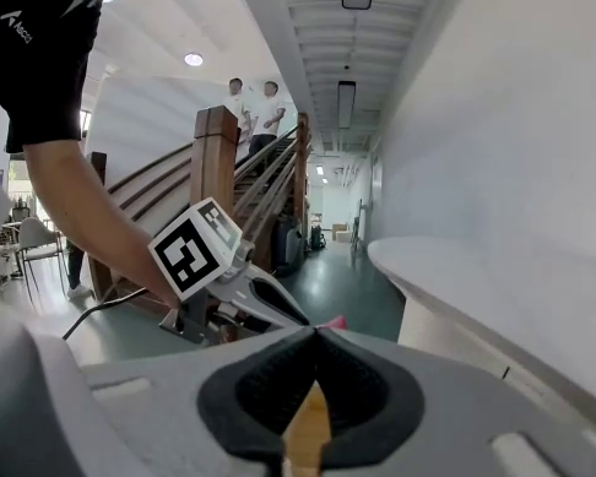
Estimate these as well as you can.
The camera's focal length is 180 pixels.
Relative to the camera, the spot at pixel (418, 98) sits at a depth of 1.21 m.
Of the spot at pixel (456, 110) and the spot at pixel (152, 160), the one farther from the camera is the spot at pixel (152, 160).
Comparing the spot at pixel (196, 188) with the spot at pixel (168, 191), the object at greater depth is the spot at pixel (168, 191).
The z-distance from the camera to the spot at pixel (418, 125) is 1.29 m.
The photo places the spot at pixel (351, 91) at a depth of 1.85 m.
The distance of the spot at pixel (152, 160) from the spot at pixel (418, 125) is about 3.01 m.
